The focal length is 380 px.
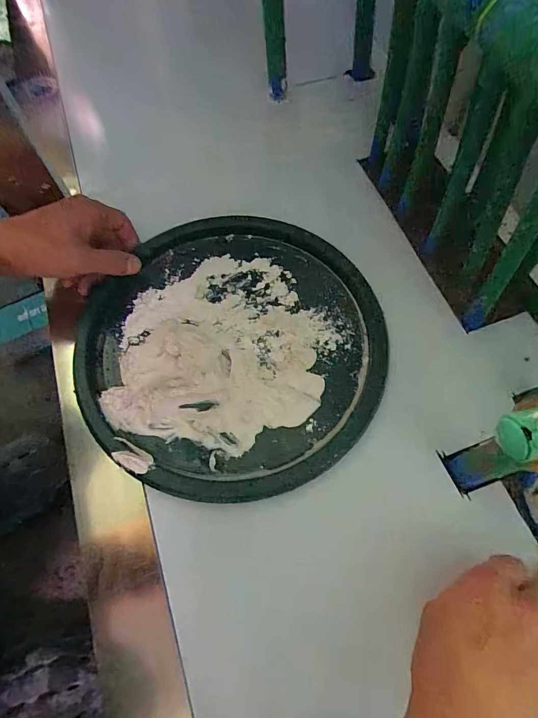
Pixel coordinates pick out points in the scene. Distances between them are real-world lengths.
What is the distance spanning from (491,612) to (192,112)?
4.060ft

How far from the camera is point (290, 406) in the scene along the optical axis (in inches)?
13.98

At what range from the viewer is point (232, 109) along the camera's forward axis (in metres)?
1.02

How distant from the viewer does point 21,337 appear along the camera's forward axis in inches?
23.54

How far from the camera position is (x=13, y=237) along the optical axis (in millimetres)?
340

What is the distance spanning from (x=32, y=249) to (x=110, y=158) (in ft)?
4.10

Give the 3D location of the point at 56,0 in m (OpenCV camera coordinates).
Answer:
(-0.571, -0.962, 1.010)

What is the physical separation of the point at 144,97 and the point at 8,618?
1.36 metres

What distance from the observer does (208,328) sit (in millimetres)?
391

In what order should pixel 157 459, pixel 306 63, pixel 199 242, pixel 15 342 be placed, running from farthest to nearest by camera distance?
pixel 306 63 → pixel 15 342 → pixel 199 242 → pixel 157 459

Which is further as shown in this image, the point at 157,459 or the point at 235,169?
the point at 235,169

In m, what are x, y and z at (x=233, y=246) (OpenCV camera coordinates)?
(-0.041, -0.130, 0.435)

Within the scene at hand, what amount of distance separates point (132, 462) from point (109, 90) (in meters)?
1.37

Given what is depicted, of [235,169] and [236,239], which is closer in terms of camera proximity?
[236,239]

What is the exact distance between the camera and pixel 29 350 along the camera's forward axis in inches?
23.72

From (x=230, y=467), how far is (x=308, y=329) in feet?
0.51

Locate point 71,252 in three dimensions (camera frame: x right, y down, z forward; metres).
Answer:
(-0.184, -0.099, 0.350)

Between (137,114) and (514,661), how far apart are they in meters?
1.57

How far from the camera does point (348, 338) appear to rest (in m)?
0.38

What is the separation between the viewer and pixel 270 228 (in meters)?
0.43

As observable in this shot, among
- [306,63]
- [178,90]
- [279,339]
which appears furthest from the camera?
[178,90]

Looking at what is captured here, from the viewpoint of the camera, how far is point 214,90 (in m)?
0.97
